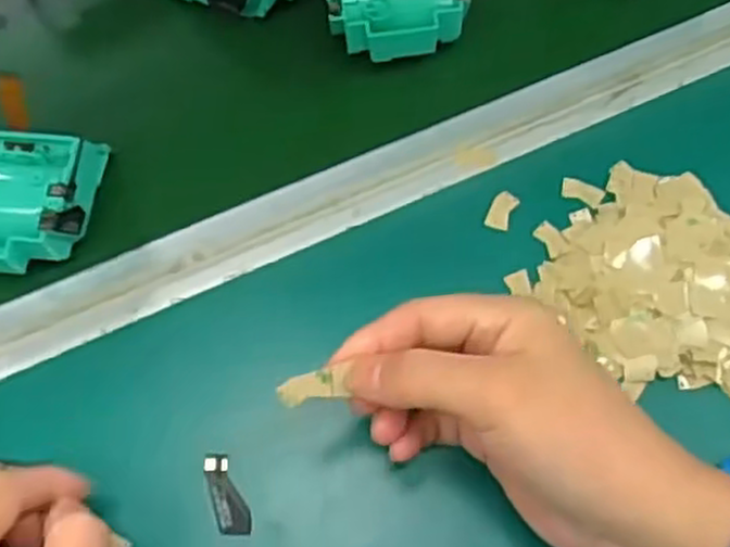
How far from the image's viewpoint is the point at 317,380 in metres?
0.33

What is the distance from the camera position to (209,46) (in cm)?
48.2

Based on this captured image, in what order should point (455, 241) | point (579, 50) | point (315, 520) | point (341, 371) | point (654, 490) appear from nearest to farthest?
1. point (654, 490)
2. point (341, 371)
3. point (315, 520)
4. point (455, 241)
5. point (579, 50)

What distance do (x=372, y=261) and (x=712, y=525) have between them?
19.6 centimetres

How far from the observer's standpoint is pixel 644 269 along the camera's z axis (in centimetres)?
39.6

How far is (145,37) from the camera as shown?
0.49 m

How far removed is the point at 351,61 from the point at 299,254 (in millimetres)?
119

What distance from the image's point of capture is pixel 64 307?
42.0 cm

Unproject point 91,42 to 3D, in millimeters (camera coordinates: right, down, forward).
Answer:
(-154, -131, 491)

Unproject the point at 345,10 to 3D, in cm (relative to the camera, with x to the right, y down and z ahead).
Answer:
(-0.9, -13.4, 43.5)

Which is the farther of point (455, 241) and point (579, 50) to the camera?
point (579, 50)

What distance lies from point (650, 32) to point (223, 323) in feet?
0.91

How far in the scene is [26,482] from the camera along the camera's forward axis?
1.094 feet

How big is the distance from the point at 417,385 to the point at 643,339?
0.14m

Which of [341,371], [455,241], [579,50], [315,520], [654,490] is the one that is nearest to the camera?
[654,490]

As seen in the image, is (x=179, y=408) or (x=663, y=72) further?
(x=663, y=72)

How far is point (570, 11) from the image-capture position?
1.553 ft

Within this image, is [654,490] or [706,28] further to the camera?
[706,28]

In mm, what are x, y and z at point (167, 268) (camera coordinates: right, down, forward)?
(-95, -3, 421)

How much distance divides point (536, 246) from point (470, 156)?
0.188ft

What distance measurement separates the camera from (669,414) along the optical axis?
1.286 ft

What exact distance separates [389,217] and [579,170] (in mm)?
99

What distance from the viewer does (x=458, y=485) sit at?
0.38m
